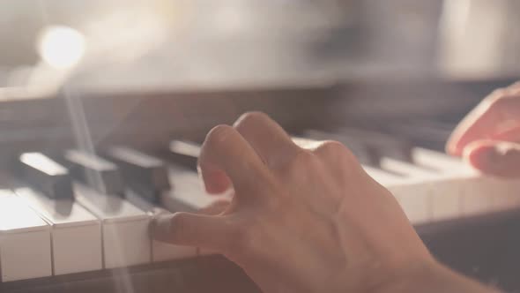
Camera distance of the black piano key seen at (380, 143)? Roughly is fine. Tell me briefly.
Somewhere near 0.61 m.

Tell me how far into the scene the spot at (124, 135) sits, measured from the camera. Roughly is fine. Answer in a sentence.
It's about 0.57 m away.

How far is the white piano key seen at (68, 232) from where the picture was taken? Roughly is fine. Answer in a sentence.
Its depth is about 0.45 m.

